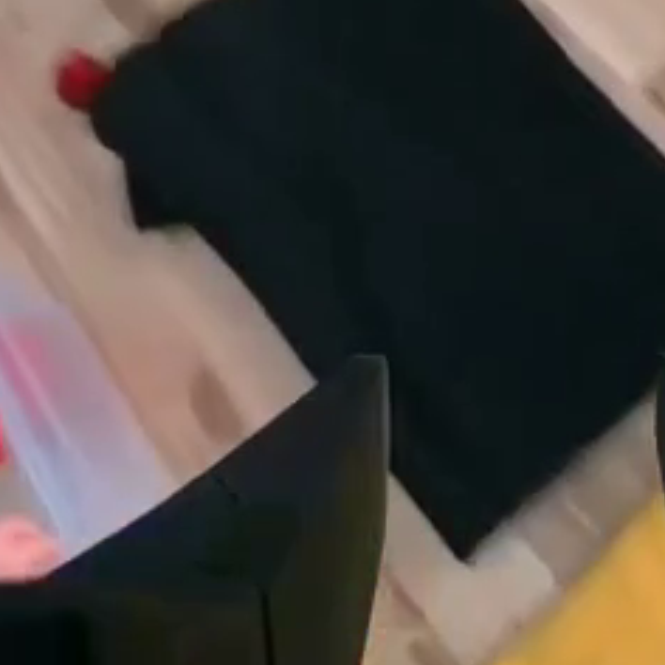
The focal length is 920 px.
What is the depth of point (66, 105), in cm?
40.4
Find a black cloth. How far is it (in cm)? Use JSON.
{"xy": [353, 119], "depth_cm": 33.2}
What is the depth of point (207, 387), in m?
0.355
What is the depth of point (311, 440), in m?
0.081
